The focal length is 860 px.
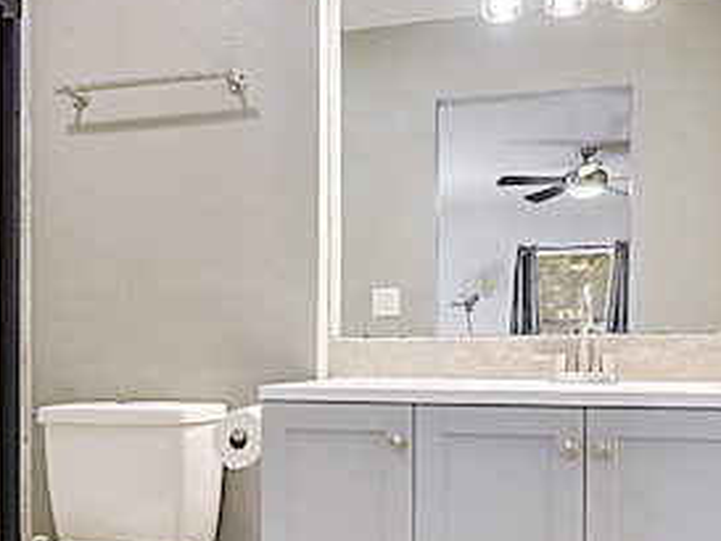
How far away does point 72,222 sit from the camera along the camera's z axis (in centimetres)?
243

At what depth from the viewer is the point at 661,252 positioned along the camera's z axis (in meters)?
2.09

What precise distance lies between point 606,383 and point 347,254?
0.79 metres

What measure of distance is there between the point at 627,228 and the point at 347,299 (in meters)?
0.73

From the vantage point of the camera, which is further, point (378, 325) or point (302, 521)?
point (378, 325)

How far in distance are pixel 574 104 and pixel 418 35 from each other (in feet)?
1.45

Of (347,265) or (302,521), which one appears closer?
(302,521)

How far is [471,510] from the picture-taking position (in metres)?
1.60

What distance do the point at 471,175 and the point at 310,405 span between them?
2.72 feet

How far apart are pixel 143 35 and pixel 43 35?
318mm

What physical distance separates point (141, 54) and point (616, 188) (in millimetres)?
1322

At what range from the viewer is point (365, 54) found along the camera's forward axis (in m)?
2.31

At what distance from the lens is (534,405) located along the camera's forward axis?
62.5 inches

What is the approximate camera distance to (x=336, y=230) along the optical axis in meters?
2.29

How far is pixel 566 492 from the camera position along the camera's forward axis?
1553 millimetres

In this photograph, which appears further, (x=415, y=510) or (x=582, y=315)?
(x=582, y=315)

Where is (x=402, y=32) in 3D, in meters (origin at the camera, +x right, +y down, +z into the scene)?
(0.11, -0.61, 2.30)

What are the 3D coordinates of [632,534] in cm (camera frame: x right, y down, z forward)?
(49, 48, 151)

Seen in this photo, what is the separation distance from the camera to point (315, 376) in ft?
7.24

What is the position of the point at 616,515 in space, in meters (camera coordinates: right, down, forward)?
(0.46, 0.44, 1.52)

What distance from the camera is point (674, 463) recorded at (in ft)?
4.95
